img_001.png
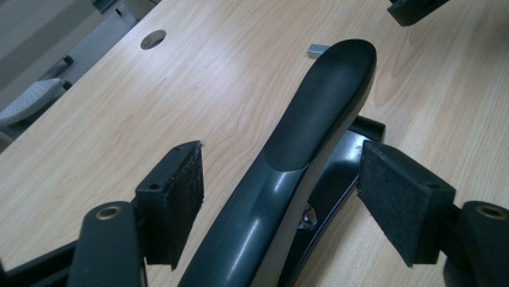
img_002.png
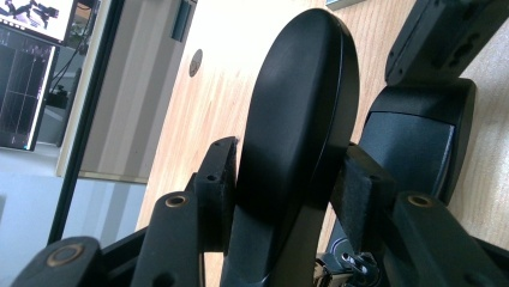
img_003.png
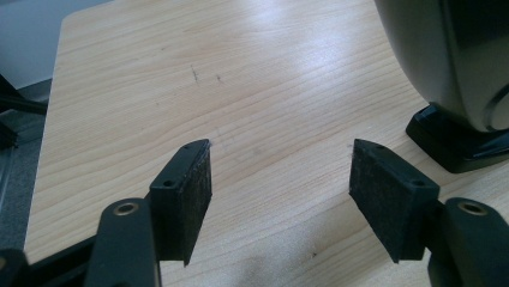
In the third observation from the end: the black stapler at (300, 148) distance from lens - 0.134 m
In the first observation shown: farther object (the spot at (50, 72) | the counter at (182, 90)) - the spot at (50, 72)
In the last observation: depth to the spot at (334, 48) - 0.266 m
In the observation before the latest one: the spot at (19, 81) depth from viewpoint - 1.401 m
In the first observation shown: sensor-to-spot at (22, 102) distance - 1.507 m
